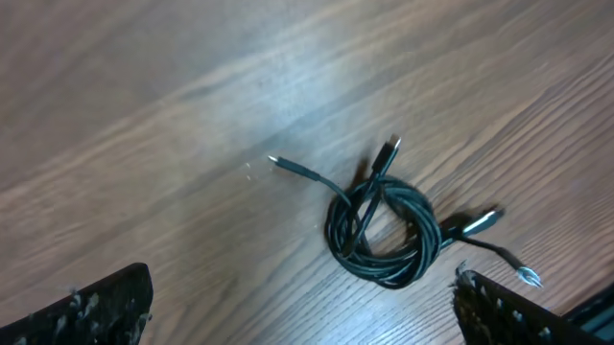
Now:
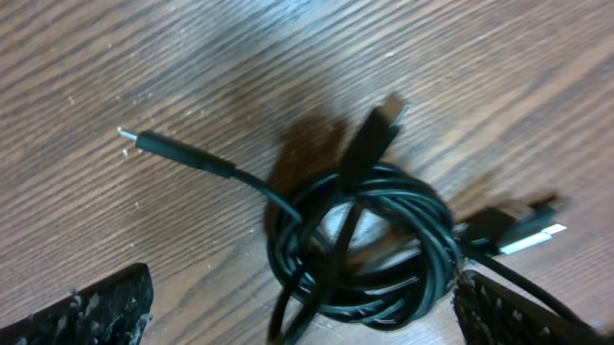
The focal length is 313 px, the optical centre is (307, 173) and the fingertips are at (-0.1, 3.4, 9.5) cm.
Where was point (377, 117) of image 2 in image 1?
[387, 146]
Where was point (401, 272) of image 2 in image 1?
[406, 250]
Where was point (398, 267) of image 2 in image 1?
[405, 249]
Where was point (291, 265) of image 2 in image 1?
[341, 242]
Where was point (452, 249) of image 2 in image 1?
[434, 227]
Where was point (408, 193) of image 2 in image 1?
[407, 190]
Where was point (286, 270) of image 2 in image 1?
[338, 246]
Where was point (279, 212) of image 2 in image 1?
[338, 204]
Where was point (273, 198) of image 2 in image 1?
[337, 191]
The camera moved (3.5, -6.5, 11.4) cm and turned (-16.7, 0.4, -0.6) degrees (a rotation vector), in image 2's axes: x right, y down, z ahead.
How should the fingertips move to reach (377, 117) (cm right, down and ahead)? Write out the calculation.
Match in image 1: (387, 146)
Lens distortion: small
With the camera's turn undone = (387, 146) rotated by (16.7, -0.4, 0.6) degrees = (391, 50)
Shift in y = 50 - 117 = -67 px
Pixels from centre = 50 - 173 = -123 px
Depth = (focal length * move down - pixels from centre * move ahead) / shift = (313 * (-6.5) - (-123) * 11.4) / (-67) = (-2034.5 - (-1402.2)) / (-67) = -632.3 / (-67) = 9.4 cm
Right of the camera = (x - centre x) * depth / focal length = (377 - 307) * 9.4 / 313 = 2.1 cm
Down from the camera = (y - centre y) * depth / focal length = (117 - 173) * 9.4 / 313 = -1.7 cm
Offset = (right, down, depth) - fingertips = (2.1, -1.7, 9.4) - (-0.1, 3.4, 9.5) = (2.2, -5.1, -0.1) cm
Is that point where the fingertips would close? no
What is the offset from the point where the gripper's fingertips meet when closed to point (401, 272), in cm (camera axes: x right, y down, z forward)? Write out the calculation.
Match in image 1: (406, 250)
Lens distortion: small
With the camera's turn undone = (406, 250) rotated by (16.7, -0.4, 0.6) degrees = (401, 158)
Shift in y = 158 - 272 = -114 px
Pixels from centre = 158 - 173 = -15 px
Depth = (focal length * move down - pixels from centre * move ahead) / shift = (313 * (-6.5) - (-15) * 11.4) / (-114) = (-2034.5 - (-171)) / (-114) = -1863.5 / (-114) = 16.3 cm
Right of the camera = (x - centre x) * depth / focal length = (401 - 307) * 16.3 / 313 = 4.9 cm
Down from the camera = (y - centre y) * depth / focal length = (272 - 173) * 16.3 / 313 = 5.2 cm
Offset = (right, down, depth) - fingertips = (4.9, 5.2, 16.3) - (-0.1, 3.4, 9.5) = (5.0, 1.8, 6.8) cm
Is that point where the fingertips would close? no
